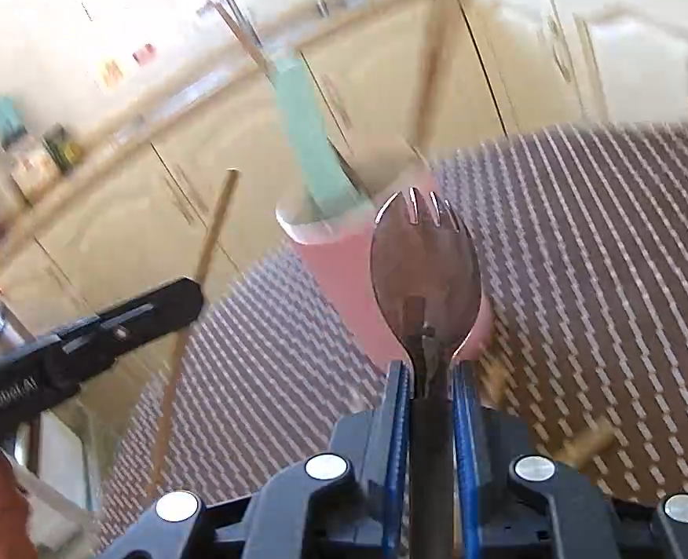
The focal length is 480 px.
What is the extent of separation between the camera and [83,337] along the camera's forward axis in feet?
0.533

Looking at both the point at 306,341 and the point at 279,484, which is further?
the point at 306,341

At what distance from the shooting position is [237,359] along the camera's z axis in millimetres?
368

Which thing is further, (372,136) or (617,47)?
(372,136)

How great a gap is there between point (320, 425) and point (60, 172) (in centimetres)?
163.6

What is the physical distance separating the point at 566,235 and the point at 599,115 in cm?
73.6

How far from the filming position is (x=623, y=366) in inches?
8.12

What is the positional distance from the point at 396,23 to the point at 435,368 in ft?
3.932

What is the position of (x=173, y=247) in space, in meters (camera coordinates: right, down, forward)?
(-0.466, -0.080, 1.255)

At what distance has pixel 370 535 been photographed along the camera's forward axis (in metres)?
0.070

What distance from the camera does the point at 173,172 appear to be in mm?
1156

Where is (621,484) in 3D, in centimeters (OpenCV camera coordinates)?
(11.3, 9.0, 16.7)

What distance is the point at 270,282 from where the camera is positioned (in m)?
0.428

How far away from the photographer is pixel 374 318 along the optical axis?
0.789 feet

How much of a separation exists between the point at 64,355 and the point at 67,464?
3.461 ft

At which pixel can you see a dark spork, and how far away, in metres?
(422, 260), 0.128 metres

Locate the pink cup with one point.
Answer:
[341, 248]

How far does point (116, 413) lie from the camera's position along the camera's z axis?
60.51 inches

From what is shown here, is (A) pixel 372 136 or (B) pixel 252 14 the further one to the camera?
(B) pixel 252 14
